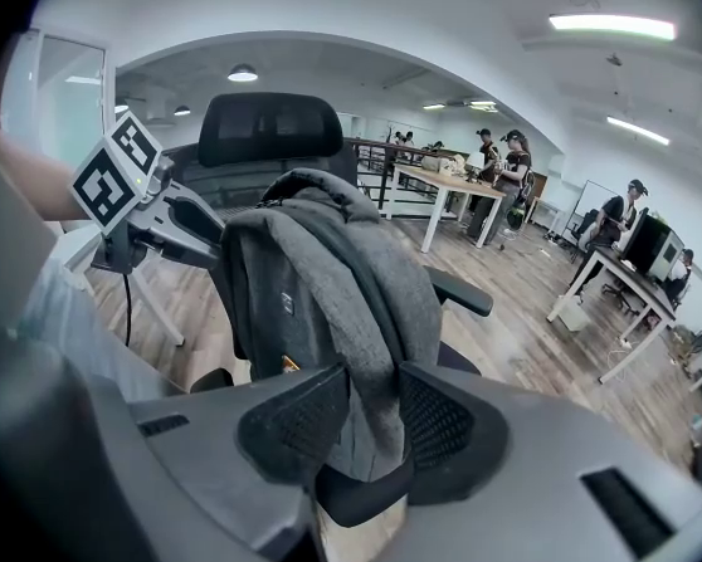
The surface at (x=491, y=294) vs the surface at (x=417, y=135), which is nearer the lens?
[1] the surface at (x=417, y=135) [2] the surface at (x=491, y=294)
2
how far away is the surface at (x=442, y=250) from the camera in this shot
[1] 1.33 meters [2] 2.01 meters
2
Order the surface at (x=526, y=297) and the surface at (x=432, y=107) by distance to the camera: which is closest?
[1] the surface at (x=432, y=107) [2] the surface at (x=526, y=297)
2
